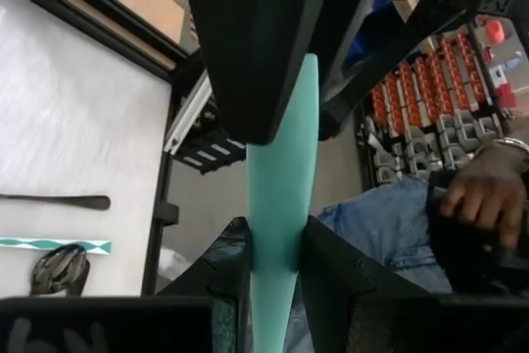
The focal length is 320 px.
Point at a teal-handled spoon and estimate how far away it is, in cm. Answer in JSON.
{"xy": [277, 197], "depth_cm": 8.8}
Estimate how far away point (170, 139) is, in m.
0.454
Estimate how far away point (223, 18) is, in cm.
6.2
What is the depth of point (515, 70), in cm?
252.5
